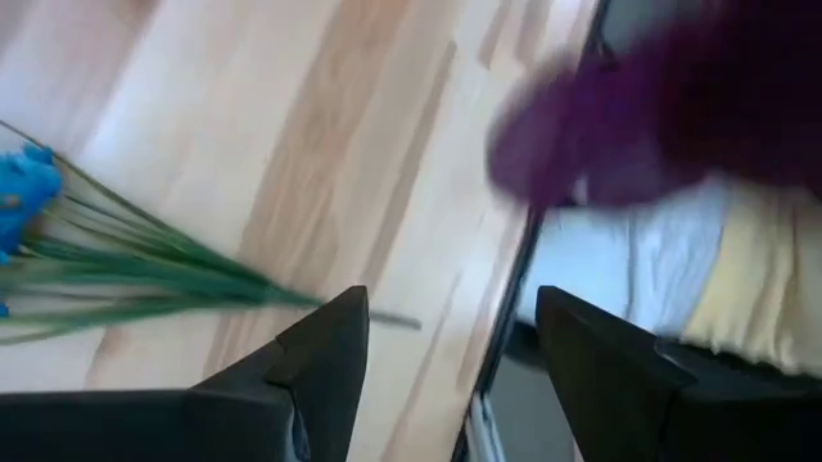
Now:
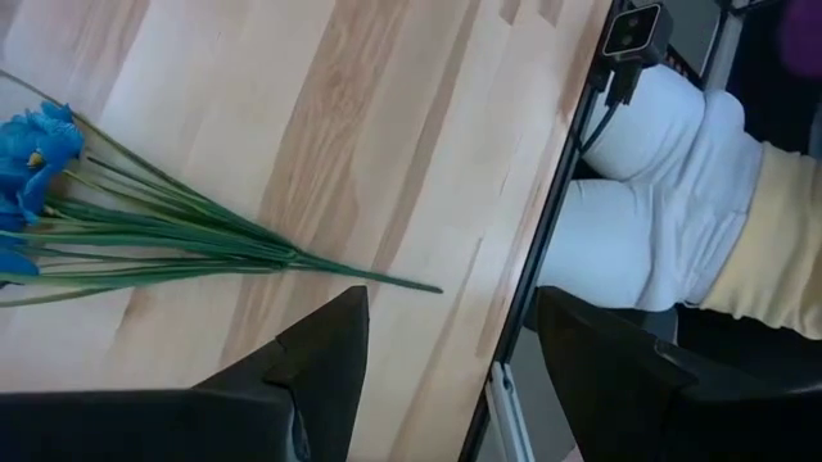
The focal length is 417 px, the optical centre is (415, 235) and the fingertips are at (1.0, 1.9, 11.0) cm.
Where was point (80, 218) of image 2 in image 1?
[53, 257]
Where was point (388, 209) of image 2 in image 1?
[367, 246]
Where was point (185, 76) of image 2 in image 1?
[168, 118]
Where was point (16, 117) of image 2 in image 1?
out of view
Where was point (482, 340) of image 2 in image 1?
[461, 374]
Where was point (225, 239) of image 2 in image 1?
[202, 277]
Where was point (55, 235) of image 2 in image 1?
[28, 274]
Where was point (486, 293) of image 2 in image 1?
[464, 327]
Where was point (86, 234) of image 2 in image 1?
[59, 272]
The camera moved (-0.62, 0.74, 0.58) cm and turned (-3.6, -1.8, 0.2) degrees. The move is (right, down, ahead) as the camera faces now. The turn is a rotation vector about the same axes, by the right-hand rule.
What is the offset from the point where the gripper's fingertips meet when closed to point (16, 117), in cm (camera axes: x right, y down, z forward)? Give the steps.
Same point in image 1: out of view, so can't triangulate
Estimated depth: about 19.2 cm
Right of the camera: about -18.6 cm
Down from the camera: about -5.5 cm
Offset = (right, down, depth) - fingertips = (-18.6, -5.5, 19.2) - (1.0, 1.9, 11.0) = (-19.6, -7.4, 8.2) cm
Between the fingers? no
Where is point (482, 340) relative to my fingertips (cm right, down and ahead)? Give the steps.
Same point in image 1: (461, 374)
Lens distortion: small
Corrected for the turn = (461, 374) rotated by (3.6, 1.8, -0.2) degrees = (474, 346)
Shift in x = 474 - 482 = -8 px, too small to triangulate
Estimated depth: about 36.5 cm
Right of the camera = (x - centre x) * depth / focal length = (482 - 415) * 36.5 / 417 = 5.9 cm
Down from the camera = (y - centre y) * depth / focal length = (340 - 235) * 36.5 / 417 = 9.2 cm
Offset = (right, down, depth) - fingertips = (5.9, 9.2, 36.5) - (1.0, 1.9, 11.0) = (4.9, 7.3, 25.5) cm
Between the fingers? no
